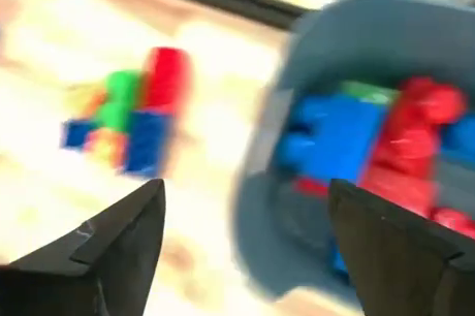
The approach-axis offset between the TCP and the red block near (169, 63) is 0.230 meters.
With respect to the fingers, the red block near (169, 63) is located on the left.
